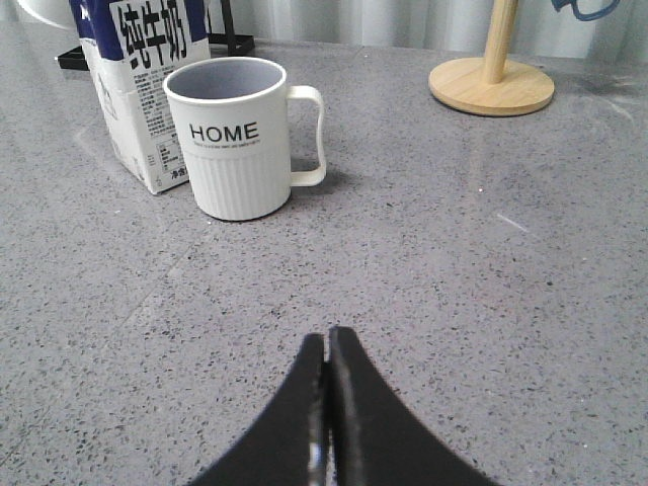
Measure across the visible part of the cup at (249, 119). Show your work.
True size ~ 11.1 cm
Edges: (232, 57), (275, 210)
Apparent size = sqrt((275 - 232)**2 + (210 - 57)**2) = 159 px
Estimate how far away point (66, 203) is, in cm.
39.1
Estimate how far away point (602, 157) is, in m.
0.408
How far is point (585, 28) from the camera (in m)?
0.576
